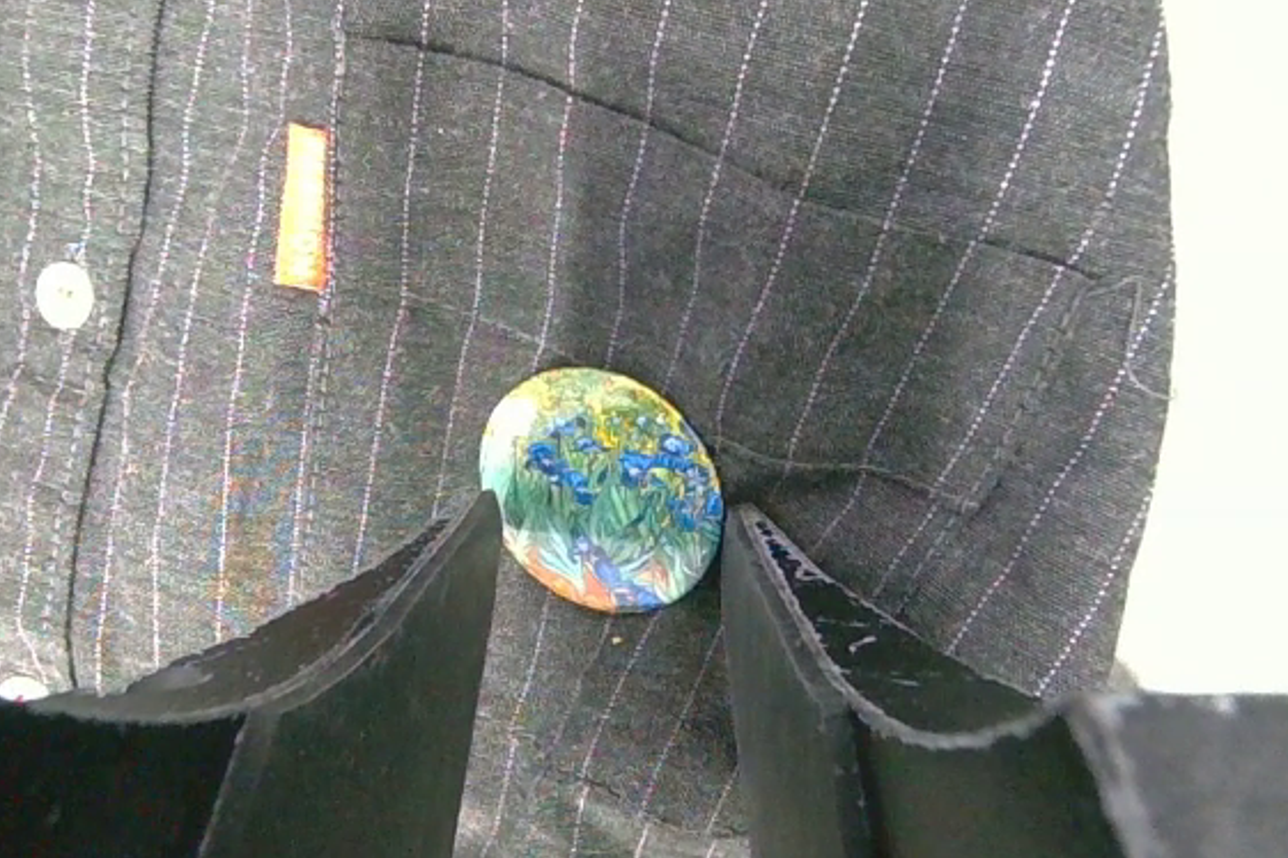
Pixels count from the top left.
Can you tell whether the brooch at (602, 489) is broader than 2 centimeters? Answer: Yes.
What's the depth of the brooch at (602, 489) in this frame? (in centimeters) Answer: 14 centimeters.
